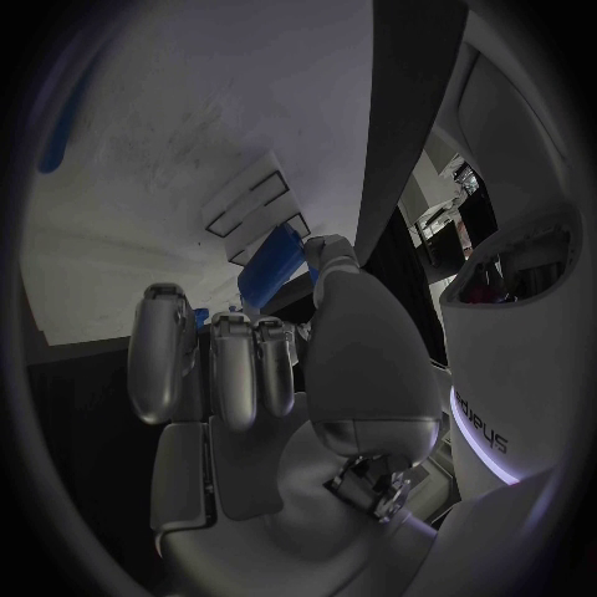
Tell me how far into the scene the point at (353,241) sits, measured from the camera.
=> 30.6 centimeters.
How far into the scene is the point at (269,122), counting from the camera?
=> 6.5 centimeters.
Between the point at (236,156) and the point at (269,122), what's the distance?
=> 2.2 centimeters.
Is the point at (409,253) in front of the point at (236,156), as seen from the camera? Answer yes or no.
=> No.
Which is nearer to the camera, would you say: the point at (175,175) or the point at (240,228)?
=> The point at (175,175).
The point at (175,175) is how far from the point at (240,228)?
=> 5.2 centimeters.
Compute the depth of the point at (260,219) in camera coordinates.
=> 11.1 centimeters.
